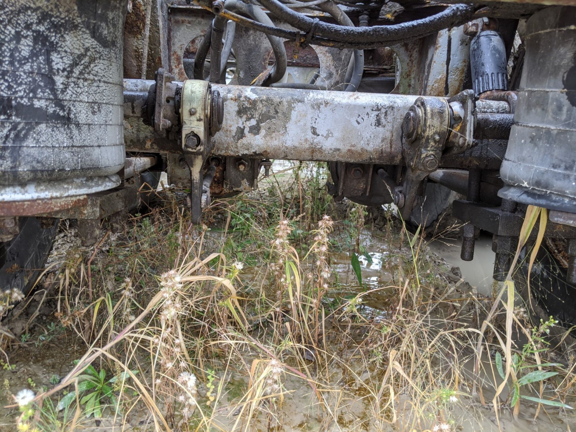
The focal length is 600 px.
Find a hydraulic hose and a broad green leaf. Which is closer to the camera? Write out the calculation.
Hydraulic hose: at (312, 40), depth ≈ 107.3 cm
Broad green leaf: at (547, 402), depth ≈ 87.4 cm
Compare the depths: 87.4 < 107.3
Closer: broad green leaf
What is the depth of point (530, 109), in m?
0.793
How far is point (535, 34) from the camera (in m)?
0.787
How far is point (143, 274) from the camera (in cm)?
118.2
